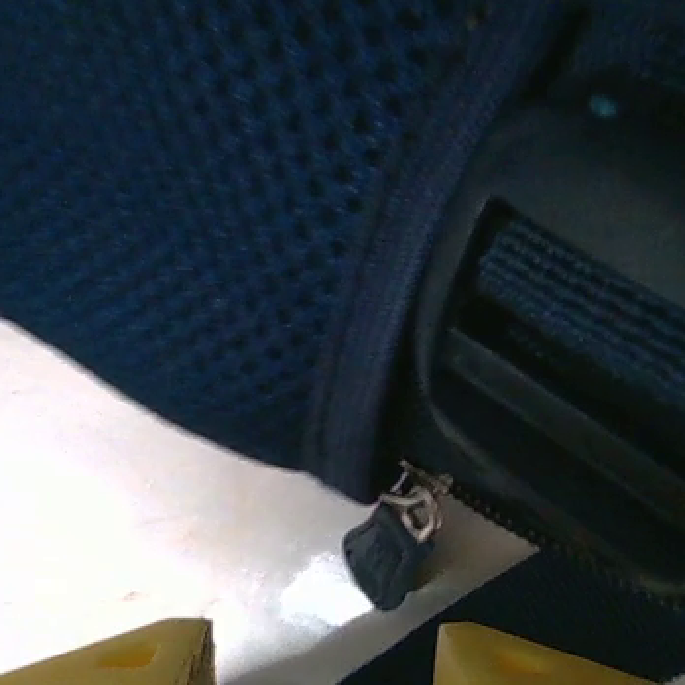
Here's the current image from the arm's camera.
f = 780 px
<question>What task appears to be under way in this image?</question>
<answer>The gripper appears to be approaching the zipper pull, possibly to grasp it and move the zipper.</answer>
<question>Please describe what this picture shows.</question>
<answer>The picture shows a close-up of a dark blue fabric item with mesh material, a black plastic fitting holding a ribbed strap, and a zipper with a dark pull tab, above a shiny white surface with two yellow gripper fingers at the bottom edge.</answer>
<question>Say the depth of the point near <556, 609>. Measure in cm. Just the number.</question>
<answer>11.2</answer>
